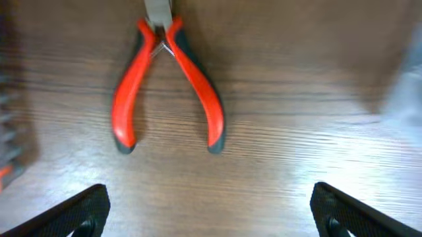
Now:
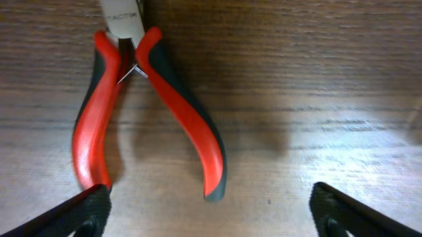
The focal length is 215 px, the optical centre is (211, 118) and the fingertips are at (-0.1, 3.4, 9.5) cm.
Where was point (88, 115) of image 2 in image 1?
[125, 82]
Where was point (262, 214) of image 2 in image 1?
[253, 172]
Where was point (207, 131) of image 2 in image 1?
[214, 97]
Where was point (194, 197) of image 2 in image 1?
[200, 155]
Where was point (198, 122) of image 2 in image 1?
[208, 89]
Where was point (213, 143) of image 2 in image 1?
[217, 107]
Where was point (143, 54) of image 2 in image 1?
[171, 37]
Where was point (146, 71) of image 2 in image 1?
[173, 49]
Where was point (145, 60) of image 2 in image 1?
[172, 41]
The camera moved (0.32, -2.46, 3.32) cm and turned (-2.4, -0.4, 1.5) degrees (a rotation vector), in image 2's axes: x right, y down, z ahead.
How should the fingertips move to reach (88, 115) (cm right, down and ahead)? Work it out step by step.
Same point in image 1: (125, 82)
Lens distortion: small
Corrected for the turn = (125, 82) rotated by (2.4, 0.4, -1.5) degrees = (125, 75)
Parallax in y = 75 - 115 = -40 px
Pixels from centre = 75 - 118 = -43 px
Depth = (focal length * move down - pixels from centre * move ahead) / parallax = (215 * (-2.46) - (-43) * 3.32) / (-40) = (-528.9 - (-142.76)) / (-40) = -386.14 / (-40) = 9.7 cm
Right of the camera = (x - centre x) * depth / focal length = (88 - 211) * 9.7 / 215 = -5.5 cm
Down from the camera = (y - centre y) * depth / focal length = (115 - 118) * 9.7 / 215 = -0.1 cm
From the fingertips = (right, down, depth) - fingertips = (-5.5, -0.1, 9.7) - (-0.1, 3.4, 9.5) = (-5.4, -3.5, 0.2) cm
Is that point where the fingertips would close? no
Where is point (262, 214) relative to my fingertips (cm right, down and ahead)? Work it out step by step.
Same point in image 1: (253, 172)
Lens distortion: small
Corrected for the turn = (253, 172) rotated by (2.4, 0.4, -1.5) degrees = (255, 161)
Parallax in y = 161 - 214 = -53 px
Pixels from centre = 161 - 118 = 43 px
Depth = (focal length * move down - pixels from centre * move ahead) / parallax = (215 * (-2.46) - 43 * 3.32) / (-53) = (-528.9 - 142.76) / (-53) = -671.66 / (-53) = 12.7 cm
Right of the camera = (x - centre x) * depth / focal length = (262 - 211) * 12.7 / 215 = 3.0 cm
Down from the camera = (y - centre y) * depth / focal length = (214 - 118) * 12.7 / 215 = 5.7 cm
From the fingertips = (right, down, depth) - fingertips = (3.0, 5.7, 12.7) - (-0.1, 3.4, 9.5) = (3.1, 2.3, 3.2) cm
Is that point where the fingertips would close? no
